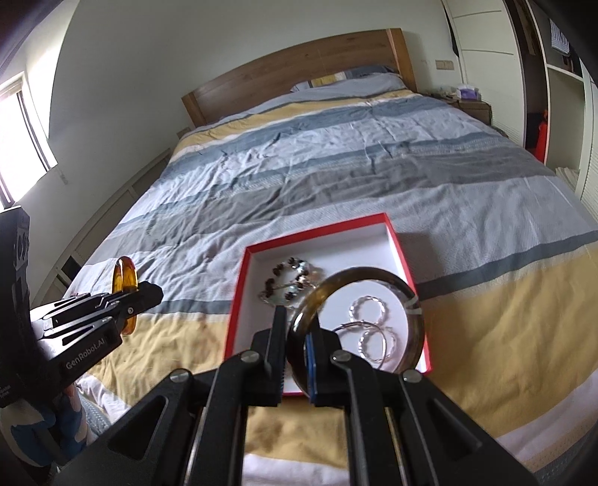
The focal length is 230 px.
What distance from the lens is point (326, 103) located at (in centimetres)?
112.0

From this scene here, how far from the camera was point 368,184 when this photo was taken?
0.408 meters

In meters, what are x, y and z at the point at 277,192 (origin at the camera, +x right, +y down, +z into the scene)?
(-0.041, -0.134, 0.509)

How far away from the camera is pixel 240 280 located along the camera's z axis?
29.6 centimetres

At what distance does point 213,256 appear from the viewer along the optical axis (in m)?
0.407

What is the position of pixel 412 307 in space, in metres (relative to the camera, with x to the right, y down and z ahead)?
(0.065, 0.031, 0.114)

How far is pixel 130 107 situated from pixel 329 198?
2.182m

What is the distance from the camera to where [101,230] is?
3.997 ft

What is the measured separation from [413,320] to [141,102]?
2.500m

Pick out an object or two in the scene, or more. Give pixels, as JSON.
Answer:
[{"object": "darker brown bangle", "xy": [374, 275]}]

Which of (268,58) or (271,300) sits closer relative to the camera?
(271,300)

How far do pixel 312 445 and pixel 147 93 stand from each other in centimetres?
255.6

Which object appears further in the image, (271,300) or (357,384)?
(271,300)

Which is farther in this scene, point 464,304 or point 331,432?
point 464,304

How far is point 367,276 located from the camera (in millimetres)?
111

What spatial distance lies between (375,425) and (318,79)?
1.784 metres

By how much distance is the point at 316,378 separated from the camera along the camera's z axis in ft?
0.234

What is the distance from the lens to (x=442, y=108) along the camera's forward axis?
0.652 meters
